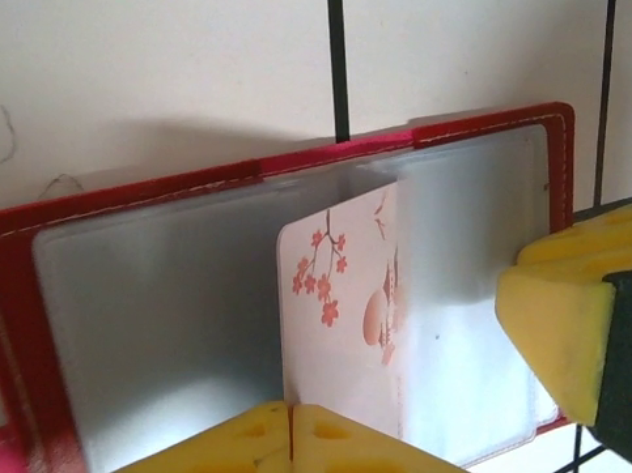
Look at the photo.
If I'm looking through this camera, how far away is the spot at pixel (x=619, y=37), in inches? 6.6 in
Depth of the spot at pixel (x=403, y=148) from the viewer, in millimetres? 131 mm
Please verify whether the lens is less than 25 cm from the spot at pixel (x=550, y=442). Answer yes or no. yes
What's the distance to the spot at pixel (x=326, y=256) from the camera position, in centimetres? 9.6 cm
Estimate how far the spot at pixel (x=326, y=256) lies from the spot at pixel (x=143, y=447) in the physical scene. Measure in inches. 2.3 in
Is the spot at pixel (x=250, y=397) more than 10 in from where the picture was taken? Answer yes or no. no
